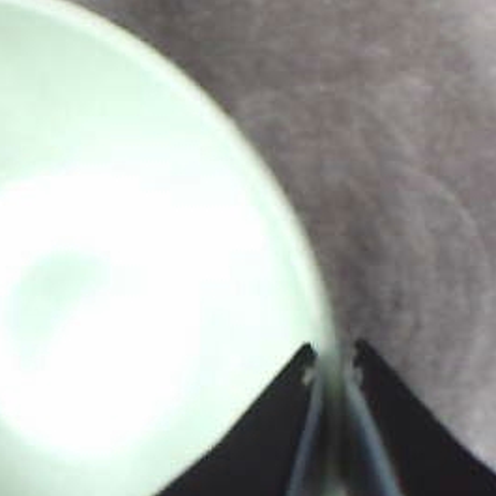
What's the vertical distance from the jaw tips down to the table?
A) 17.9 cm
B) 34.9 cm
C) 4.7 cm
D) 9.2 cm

C

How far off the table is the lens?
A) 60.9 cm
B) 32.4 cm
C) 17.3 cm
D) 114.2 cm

C

